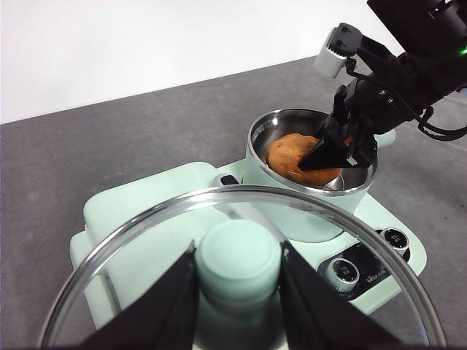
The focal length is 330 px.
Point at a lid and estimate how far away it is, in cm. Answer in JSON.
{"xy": [156, 240], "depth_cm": 34.2}
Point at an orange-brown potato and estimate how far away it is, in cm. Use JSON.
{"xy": [284, 153], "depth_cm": 40.0}
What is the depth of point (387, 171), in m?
0.600
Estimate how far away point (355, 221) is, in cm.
17.1
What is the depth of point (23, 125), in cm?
57.9
